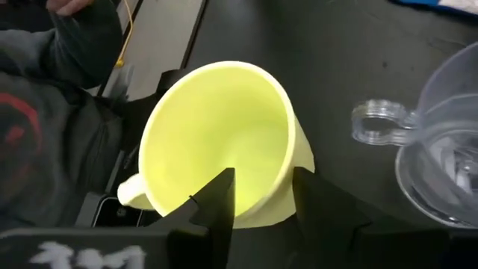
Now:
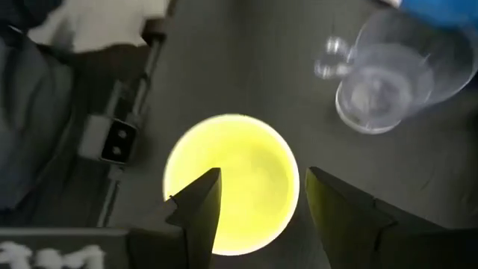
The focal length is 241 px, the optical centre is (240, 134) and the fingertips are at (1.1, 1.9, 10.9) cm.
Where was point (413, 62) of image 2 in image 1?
out of view
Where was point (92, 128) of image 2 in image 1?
[84, 205]
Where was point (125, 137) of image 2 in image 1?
[124, 215]
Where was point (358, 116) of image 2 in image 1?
[424, 198]
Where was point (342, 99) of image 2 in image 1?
[405, 173]
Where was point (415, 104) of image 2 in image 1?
out of view
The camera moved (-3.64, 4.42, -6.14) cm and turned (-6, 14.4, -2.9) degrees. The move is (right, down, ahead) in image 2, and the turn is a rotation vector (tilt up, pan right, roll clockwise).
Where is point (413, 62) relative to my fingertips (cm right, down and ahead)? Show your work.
Same point in image 1: out of view, so can't triangulate
Depth ≈ 20.1 cm
Right of the camera ≈ 14.6 cm
Down from the camera ≈ -6.1 cm
Offset = (right, down, depth) - fingertips = (14.6, -6.1, 20.1) - (1.1, 1.9, 10.9) = (13.5, -8.0, 9.2) cm
If I closed now, would that point be between the fingertips? no
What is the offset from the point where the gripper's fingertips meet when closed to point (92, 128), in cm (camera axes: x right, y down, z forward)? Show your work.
Same point in image 1: (84, 205)
Lens distortion: small
Corrected for the turn = (84, 205) rotated by (6, -14.4, 2.9) degrees = (-19, 180)
Disparity in x = -19 - 92 = -111 px
Pixels from centre = -19 - 240 = -259 px
Depth = (focal length × move right - pixels from centre × move ahead) / disparity = (241 × (-3.64) - (-259) × (-6.14)) / (-111) = (-877.24 - 1590.26) / (-111) = -2467.5 / (-111) = 22.2 cm
Right of the camera = (x - centre x) × depth / focal length = (92 - 240) × 22.2 / 241 = -13.6 cm
Down from the camera = (y - centre y) × depth / focal length = (128 - 134) × 22.2 / 241 = -0.6 cm
Offset = (right, down, depth) - fingertips = (-13.6, -0.6, 22.2) - (1.1, 1.9, 10.9) = (-14.7, -2.5, 11.3) cm
If I closed now, would that point be between the fingertips? no
